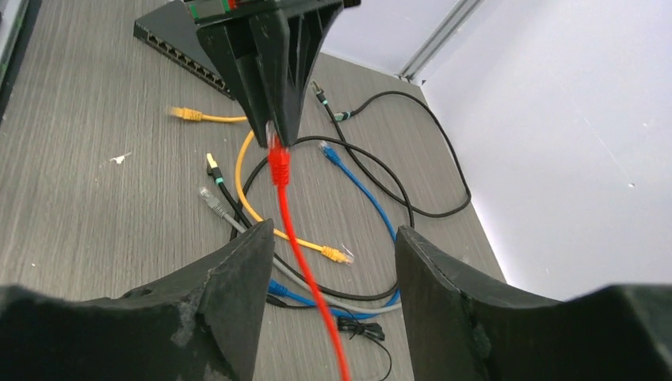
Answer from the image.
**Would moving the gripper 20 centimetres in its pointing direction leave it still before the black switch at (170, 47)?**
yes

**Lateral offset direction of the black switch at (170, 47) relative to the TCP: left or right? Reply in plain English.**
I'm going with left.

